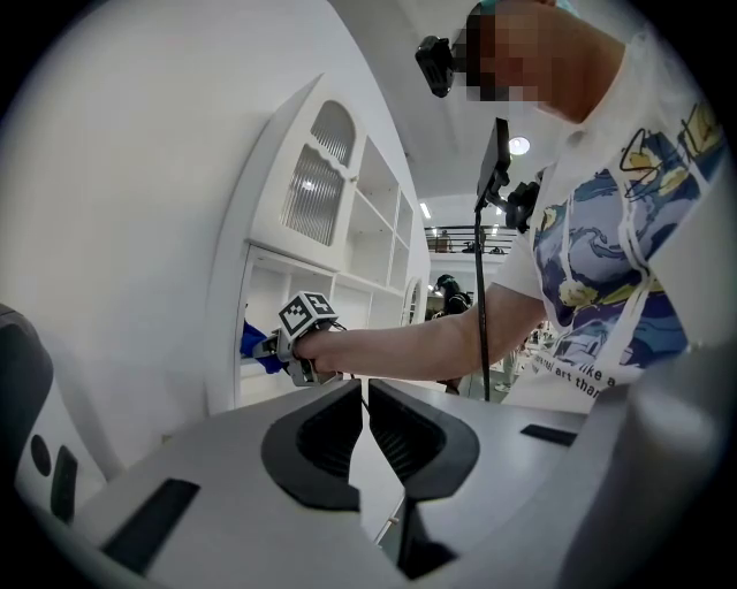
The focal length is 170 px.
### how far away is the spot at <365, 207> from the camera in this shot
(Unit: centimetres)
About 69.0 centimetres

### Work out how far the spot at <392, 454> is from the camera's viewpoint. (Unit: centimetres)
About 7.7 centimetres

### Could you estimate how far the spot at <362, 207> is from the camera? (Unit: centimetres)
About 68.7 centimetres

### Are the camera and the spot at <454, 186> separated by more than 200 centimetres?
Yes

